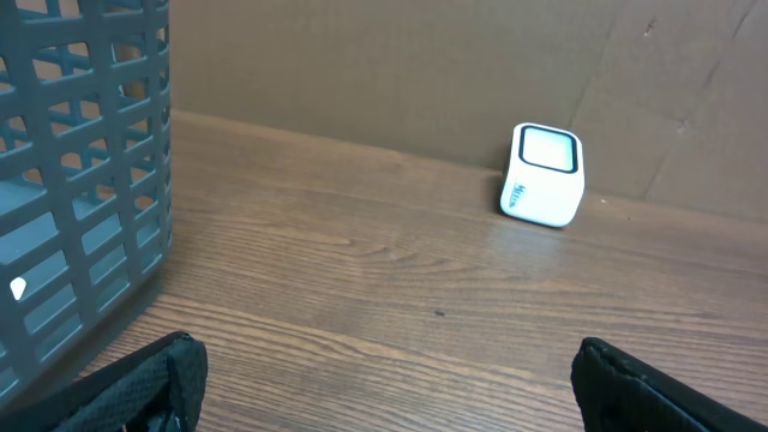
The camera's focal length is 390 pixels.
Query: Figure out whether the grey basket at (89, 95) lies left or right of the hand.
Result: Left.
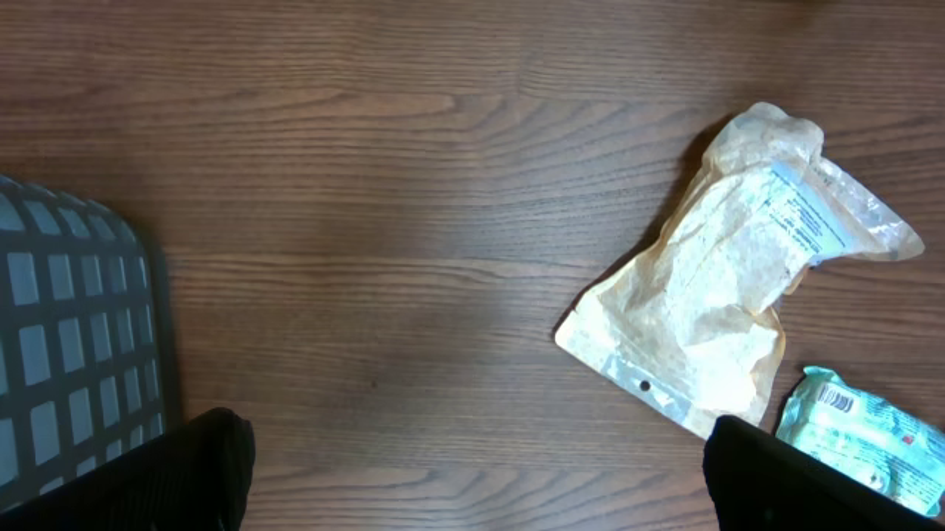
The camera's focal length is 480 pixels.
Query: Figure out whether the beige pouch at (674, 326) lies left or right of the hand.
Result: Right.
